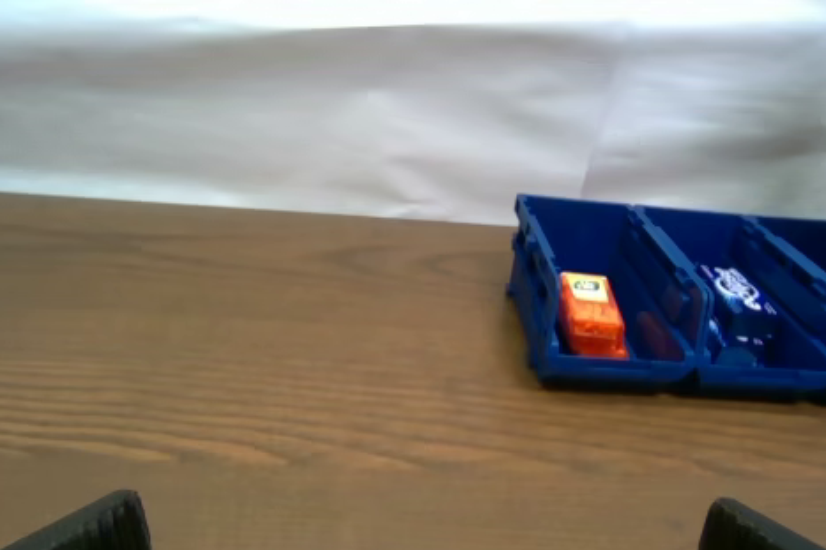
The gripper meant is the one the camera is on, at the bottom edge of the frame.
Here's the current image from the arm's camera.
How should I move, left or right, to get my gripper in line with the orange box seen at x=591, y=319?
From what I can see, right.
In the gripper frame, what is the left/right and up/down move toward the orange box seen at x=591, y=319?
It's 10.4cm to the right and 10.1cm down.
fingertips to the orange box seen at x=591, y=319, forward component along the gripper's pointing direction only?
28.8cm ahead.
